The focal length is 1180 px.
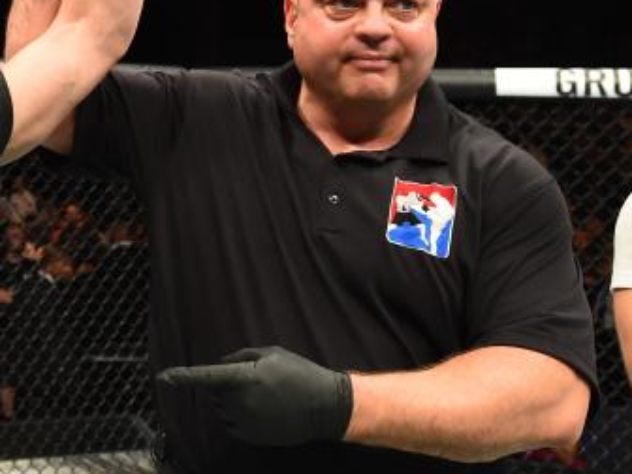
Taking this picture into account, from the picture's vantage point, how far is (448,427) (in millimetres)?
1449

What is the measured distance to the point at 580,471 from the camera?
14.8 ft

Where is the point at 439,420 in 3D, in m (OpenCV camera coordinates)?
(0.15, 0.22, 1.44)

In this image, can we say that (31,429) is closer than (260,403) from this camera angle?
No

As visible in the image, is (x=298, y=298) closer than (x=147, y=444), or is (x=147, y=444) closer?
(x=298, y=298)

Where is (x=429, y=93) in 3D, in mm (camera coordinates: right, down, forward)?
(170, -216, 1778)

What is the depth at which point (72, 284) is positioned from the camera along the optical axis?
5.17 metres

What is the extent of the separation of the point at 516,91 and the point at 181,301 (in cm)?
188

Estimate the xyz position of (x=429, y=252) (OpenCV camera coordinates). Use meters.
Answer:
(0.16, 0.02, 1.62)

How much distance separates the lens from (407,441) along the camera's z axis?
1444 millimetres

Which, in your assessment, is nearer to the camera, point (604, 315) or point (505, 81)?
point (505, 81)

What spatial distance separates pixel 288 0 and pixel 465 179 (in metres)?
0.36

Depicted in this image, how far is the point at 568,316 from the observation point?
5.24 feet

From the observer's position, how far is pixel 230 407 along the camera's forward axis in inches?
54.6

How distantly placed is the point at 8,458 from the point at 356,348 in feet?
11.1

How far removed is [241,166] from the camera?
1.70m

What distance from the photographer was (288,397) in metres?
1.36

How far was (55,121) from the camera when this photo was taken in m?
1.66

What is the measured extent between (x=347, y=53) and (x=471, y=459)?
56 cm

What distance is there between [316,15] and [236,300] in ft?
1.34

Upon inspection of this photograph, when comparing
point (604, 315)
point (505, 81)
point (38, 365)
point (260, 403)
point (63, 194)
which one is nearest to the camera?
point (260, 403)

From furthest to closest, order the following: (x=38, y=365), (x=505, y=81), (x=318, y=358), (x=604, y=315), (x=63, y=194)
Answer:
(x=63, y=194)
(x=38, y=365)
(x=604, y=315)
(x=505, y=81)
(x=318, y=358)

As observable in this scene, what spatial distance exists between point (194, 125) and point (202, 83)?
0.07m
